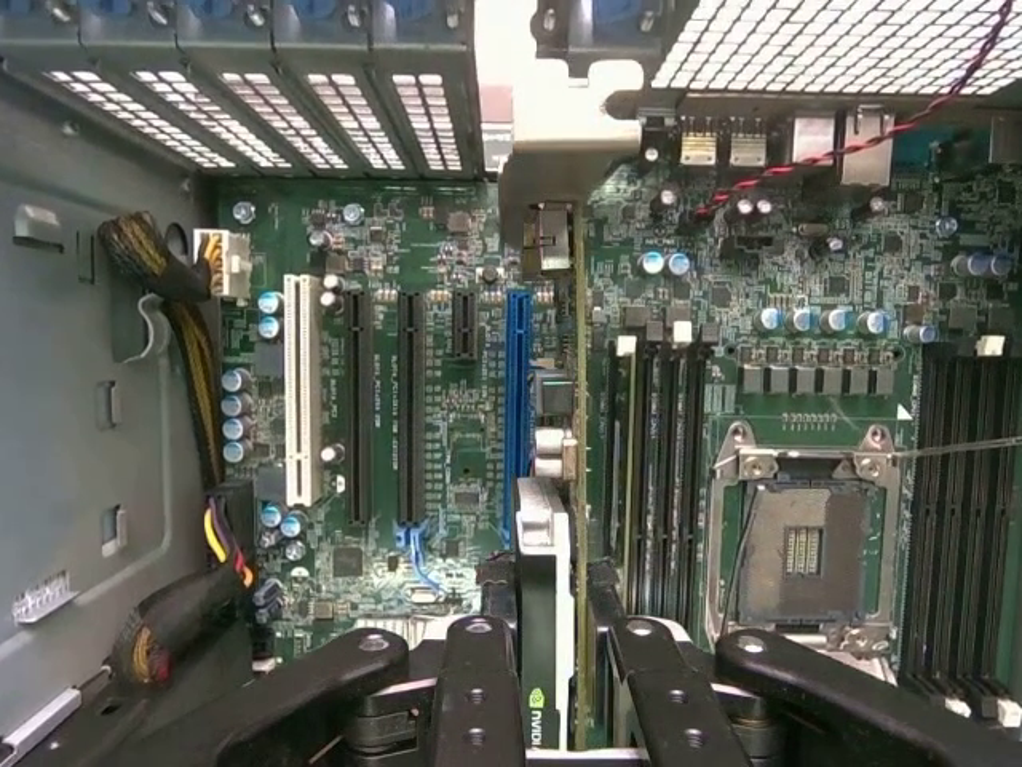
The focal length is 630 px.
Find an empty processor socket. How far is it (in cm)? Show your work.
Location: (808, 552)
Edge pixels: (707, 531), (896, 538)
Size in pixels = √((896 − 707)² + (538 − 531)²) = 189 px
Physical size ≈ 7.7 cm
Depth = focal length × physical size ÷ size in pixels = 630 × 7.7 ÷ 189 = 25.7 cm
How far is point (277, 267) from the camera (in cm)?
24.0
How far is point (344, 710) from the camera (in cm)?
9.2
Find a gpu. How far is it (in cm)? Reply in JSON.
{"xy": [542, 534], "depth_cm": 13.8}
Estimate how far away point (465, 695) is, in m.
0.09
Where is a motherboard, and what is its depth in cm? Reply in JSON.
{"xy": [719, 272], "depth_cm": 24.2}
